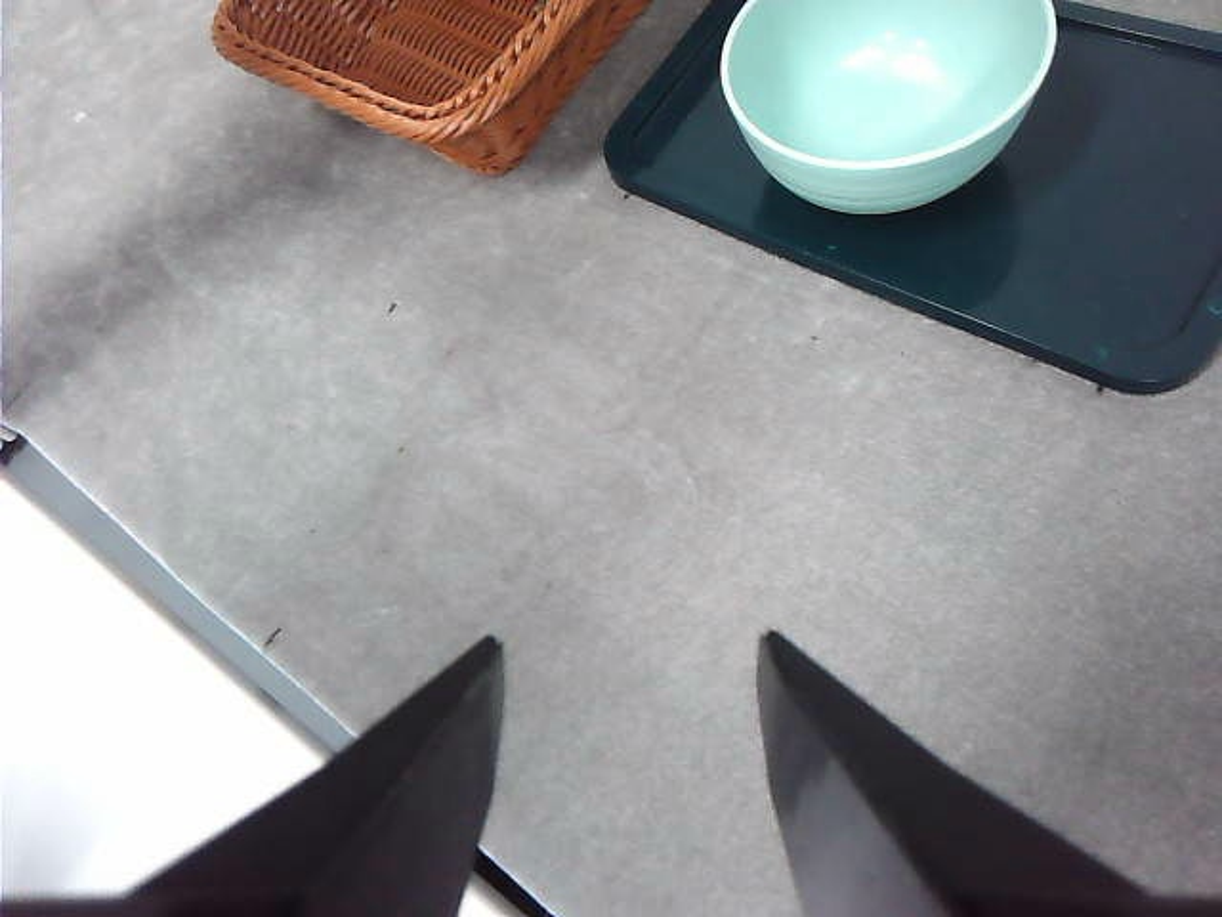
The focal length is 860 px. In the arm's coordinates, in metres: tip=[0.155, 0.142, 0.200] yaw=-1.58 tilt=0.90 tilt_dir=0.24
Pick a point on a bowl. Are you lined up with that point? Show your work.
Bowl: at (890, 94)
Spot straight below the gripper: (795, 808)
Offset right in the image ≈ 0.068 m
Offset up in the image ≈ 0.283 m
Image right, in the arm's axes = (cos(yaw), sin(yaw)) = (cos(-1.58), sin(-1.58)) = (-0.009, -1.000)
Image up, in the arm's axes = (-sin(yaw), cos(yaw)) = (1.000, -0.009)
Move = offset right × image right + offset up × image up = 0.068 × (-0.009, -1.000) + 0.283 × (1.000, -0.009) = (0.282, -0.071) m
New position = tip + move = (0.155, 0.142) + (0.282, -0.071) = (0.437, 0.071) m
Distance to move = √(0.282² + (-0.071)²) = 0.291 m
Lined up (within 0.02 m)? 0.291 ≥ 0.02, so no
